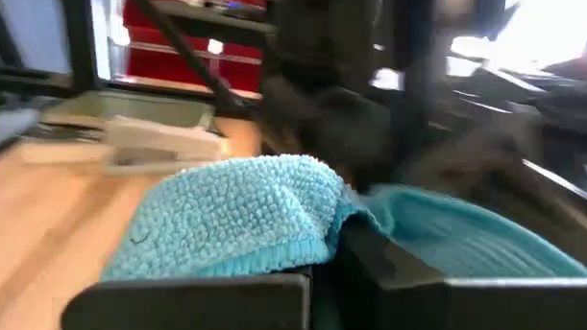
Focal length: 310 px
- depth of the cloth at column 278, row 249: 66 mm
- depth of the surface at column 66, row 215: 258 mm
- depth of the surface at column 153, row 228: 68 mm
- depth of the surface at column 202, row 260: 63 mm
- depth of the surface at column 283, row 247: 67 mm
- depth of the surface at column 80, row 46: 451 mm
